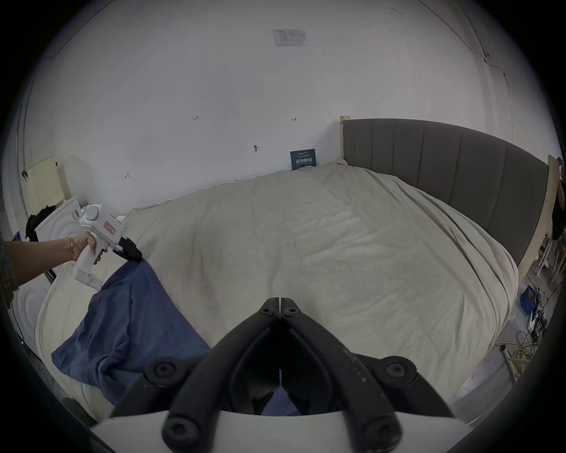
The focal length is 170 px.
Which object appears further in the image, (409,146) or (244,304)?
(409,146)

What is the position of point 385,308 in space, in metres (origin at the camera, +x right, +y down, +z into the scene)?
(0.169, 0.134, 0.223)

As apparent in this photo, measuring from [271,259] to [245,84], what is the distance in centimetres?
104.4

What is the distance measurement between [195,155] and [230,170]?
0.842ft

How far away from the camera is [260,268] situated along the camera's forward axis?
335 mm

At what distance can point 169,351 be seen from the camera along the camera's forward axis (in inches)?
7.13

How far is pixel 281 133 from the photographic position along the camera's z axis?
0.969m

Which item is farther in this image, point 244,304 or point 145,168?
point 145,168

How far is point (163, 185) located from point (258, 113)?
792mm

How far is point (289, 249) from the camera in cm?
37.5

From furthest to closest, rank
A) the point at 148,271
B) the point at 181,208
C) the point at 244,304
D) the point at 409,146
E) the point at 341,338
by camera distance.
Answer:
the point at 181,208 > the point at 409,146 > the point at 148,271 > the point at 244,304 > the point at 341,338

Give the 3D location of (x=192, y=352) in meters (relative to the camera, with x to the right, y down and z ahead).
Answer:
(-0.139, 0.192, 0.185)

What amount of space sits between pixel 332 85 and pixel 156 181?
4.483ft

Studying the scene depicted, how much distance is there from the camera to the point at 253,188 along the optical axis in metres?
0.786

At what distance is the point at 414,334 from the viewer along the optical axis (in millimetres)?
171

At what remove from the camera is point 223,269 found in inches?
13.54

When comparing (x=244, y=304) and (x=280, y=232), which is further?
(x=280, y=232)

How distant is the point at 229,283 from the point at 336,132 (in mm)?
1161

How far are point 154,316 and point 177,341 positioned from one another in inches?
3.40

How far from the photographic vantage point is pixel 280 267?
0.334m

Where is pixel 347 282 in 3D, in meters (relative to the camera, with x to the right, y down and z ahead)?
(0.117, 0.101, 0.281)

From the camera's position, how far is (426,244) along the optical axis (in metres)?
0.310

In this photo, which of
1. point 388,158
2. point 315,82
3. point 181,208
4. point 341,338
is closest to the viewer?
point 341,338
